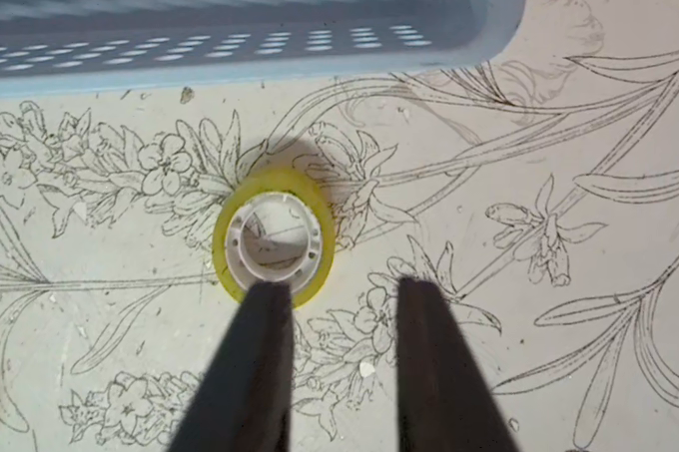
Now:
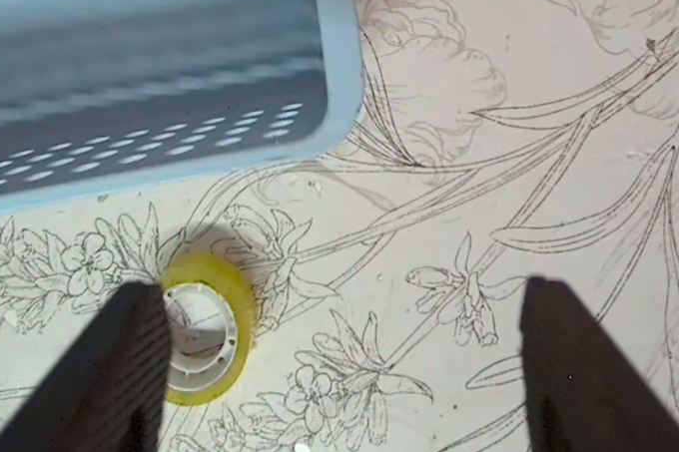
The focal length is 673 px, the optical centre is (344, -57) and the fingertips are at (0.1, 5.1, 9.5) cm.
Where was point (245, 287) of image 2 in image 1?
[325, 204]
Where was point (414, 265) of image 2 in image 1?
[495, 201]
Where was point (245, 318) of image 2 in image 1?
[327, 234]
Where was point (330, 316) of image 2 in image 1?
[406, 241]
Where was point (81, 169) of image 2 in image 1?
[172, 59]
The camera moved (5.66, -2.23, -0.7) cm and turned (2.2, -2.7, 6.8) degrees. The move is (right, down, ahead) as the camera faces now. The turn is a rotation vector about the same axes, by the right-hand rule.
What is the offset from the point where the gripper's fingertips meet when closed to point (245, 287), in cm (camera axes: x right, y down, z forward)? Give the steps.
Match in image 1: (325, 204)
Lens distortion: small
Corrected for the turn = (325, 204) rotated by (-2.2, 2.7, -6.8) degrees = (390, 233)
Parallax in x = 390 − 245 = 145 px
Pixels from centre = 390 − 344 = 46 px
Depth = (focal length × move right − pixels from centre × move ahead) ÷ parallax = (673 × 5.66 − 46 × (-0.7)) ÷ 145 = (3809.18 − (-32.2)) ÷ 145 = 3841.38 ÷ 145 = 26.5 cm
Right of the camera ≈ -3.9 cm
Down from the camera ≈ 12.7 cm
Offset = (right, down, depth) − fingertips = (-3.9, 12.7, 26.5) − (0.1, 5.1, 9.5) = (-4.0, 7.6, 17.0) cm
If I closed now, would that point be between the fingertips? no
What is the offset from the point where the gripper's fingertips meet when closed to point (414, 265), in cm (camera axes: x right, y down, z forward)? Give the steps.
Match in image 1: (495, 201)
Lens distortion: small
Corrected for the turn = (495, 201) rotated by (-2.2, 2.7, -6.8) degrees = (563, 212)
Parallax in x = 563 − 414 = 149 px
Pixels from centre = 563 − 344 = 219 px
Depth = (focal length × move right − pixels from centre × move ahead) ÷ parallax = (673 × 5.66 − 219 × (-0.7)) ÷ 149 = (3809.18 − (-153.3)) ÷ 149 = 3962.48 ÷ 149 = 26.6 cm
Right of the camera ≈ 2.8 cm
Down from the camera ≈ 11.9 cm
Offset = (right, down, depth) − fingertips = (2.8, 11.9, 26.6) − (0.1, 5.1, 9.5) = (2.7, 6.8, 17.1) cm
If I closed now, would that point be between the fingertips? no
